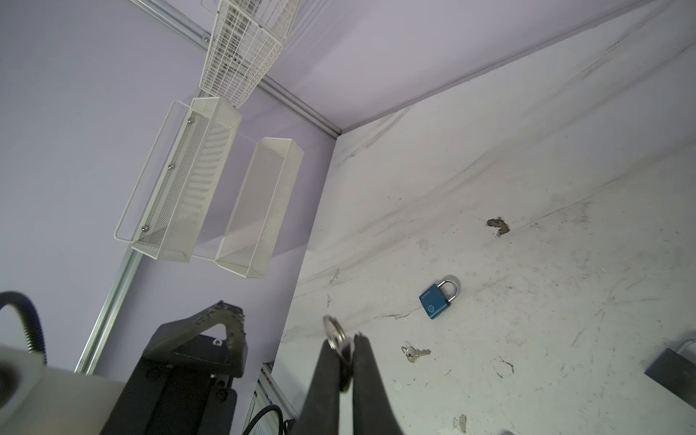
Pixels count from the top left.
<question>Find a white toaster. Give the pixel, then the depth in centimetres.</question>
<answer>not visible</answer>
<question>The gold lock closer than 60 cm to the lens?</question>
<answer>not in view</answer>
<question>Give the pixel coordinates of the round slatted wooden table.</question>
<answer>not in this picture</answer>
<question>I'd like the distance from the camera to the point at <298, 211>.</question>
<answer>77.8 cm</answer>
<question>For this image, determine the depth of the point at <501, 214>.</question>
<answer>35.2 cm</answer>
